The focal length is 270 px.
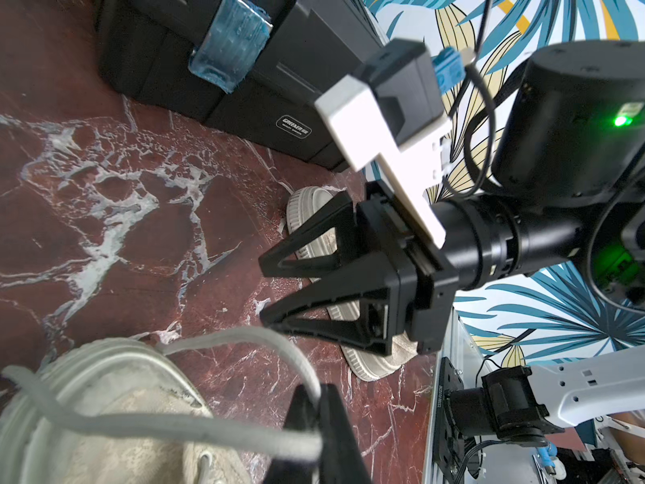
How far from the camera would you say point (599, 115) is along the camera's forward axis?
0.391 feet

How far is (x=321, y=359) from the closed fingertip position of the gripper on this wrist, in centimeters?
23.0

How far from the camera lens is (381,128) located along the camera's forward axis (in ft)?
0.357

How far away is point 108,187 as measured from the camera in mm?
212

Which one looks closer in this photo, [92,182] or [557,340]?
[92,182]

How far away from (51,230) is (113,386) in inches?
4.61

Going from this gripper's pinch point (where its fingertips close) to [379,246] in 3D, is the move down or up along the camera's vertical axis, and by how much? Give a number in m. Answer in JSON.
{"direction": "up", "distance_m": 0.048}

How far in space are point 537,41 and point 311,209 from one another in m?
0.528

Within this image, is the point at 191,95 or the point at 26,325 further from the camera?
the point at 191,95

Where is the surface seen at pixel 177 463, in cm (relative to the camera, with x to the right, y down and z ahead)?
(-7.7, 11.0, 14.2)

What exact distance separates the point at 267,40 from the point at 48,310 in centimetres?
25.4

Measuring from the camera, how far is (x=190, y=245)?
0.246m

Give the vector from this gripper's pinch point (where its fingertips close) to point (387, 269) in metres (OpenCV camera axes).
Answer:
(0.035, -0.037, 0.040)

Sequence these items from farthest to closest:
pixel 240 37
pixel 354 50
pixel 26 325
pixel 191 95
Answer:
pixel 354 50
pixel 191 95
pixel 240 37
pixel 26 325

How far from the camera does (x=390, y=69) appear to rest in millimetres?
102

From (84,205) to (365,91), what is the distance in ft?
0.707

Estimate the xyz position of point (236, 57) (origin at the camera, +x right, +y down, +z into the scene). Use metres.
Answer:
(-0.077, -0.155, 0.240)

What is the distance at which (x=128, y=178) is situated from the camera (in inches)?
8.96

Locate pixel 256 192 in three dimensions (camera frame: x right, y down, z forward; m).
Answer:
(-0.085, -0.059, 0.344)

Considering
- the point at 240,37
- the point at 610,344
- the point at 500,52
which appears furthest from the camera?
the point at 610,344

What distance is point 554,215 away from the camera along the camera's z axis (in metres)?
0.169

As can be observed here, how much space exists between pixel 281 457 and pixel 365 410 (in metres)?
0.313

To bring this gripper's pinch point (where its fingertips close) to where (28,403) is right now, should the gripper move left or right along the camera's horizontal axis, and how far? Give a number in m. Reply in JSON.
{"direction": "left", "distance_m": 0.126}

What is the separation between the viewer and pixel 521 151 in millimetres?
146

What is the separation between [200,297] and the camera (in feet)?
0.768

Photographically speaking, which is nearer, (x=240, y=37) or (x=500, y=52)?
(x=240, y=37)

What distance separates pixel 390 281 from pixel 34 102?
11.15 inches
